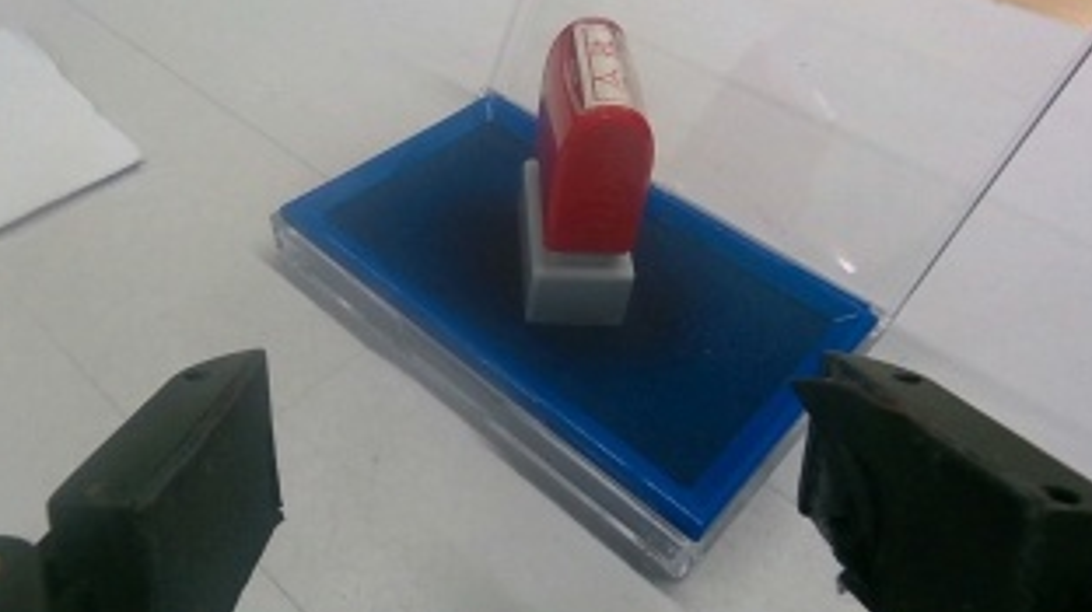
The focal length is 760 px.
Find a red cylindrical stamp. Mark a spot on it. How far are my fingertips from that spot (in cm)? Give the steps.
Where the fingertips would meet: pixel (531, 400), depth: about 11.2 cm
Red cylindrical stamp: pixel (593, 124), depth: about 14.6 cm
Forward = object depth - fingertip depth = 14.6 - 11.2 = 3.4 cm
Right of the fingertips: about 1.5 cm
Down from the fingertips: about -5.1 cm
Total distance = sqrt(forward^2 + right^2 + down^2) = sqrt(3.4^2 + 1.5^2 + (-5.1)^2) = 6.3 cm
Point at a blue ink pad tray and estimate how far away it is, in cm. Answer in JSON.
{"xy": [638, 410], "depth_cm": 16.7}
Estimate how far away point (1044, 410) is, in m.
0.194
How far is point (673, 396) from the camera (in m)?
0.170
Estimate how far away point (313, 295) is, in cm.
20.5
